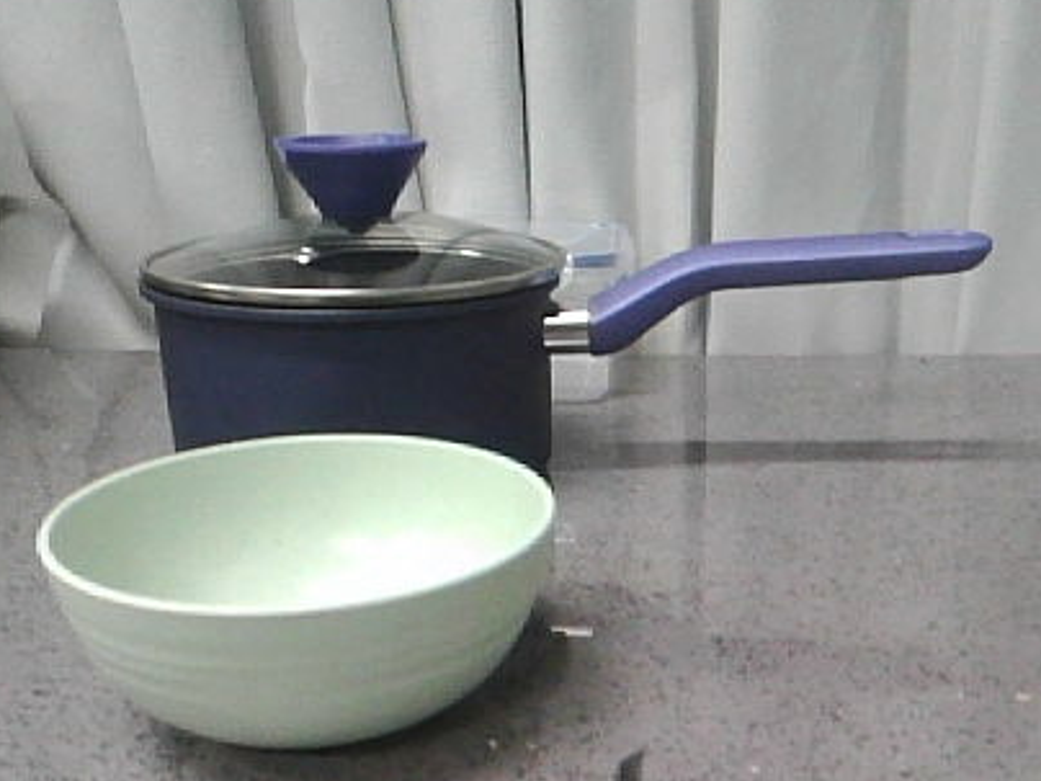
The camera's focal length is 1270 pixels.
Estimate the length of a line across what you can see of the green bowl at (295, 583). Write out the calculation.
True size ≈ 11.8 cm
Opposite edges: (60, 604), (546, 579)
Apparent size = √((546 - 60)² + (604 - 579)²) = 487 px
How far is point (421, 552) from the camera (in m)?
0.399
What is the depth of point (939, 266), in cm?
49.8
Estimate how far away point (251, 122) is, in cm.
72.5
